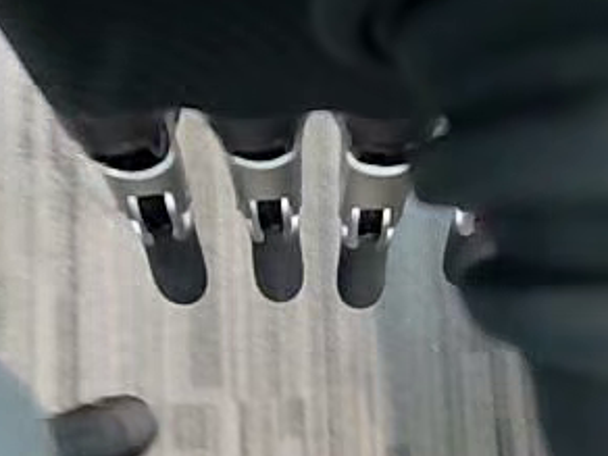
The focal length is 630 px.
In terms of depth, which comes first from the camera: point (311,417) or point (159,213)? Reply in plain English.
Point (159,213), it seems.
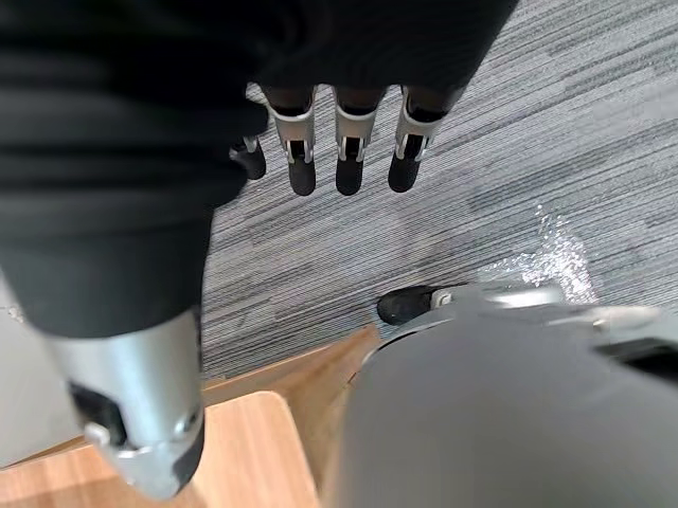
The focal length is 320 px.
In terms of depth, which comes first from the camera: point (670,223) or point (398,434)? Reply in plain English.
Point (398,434), it seems.
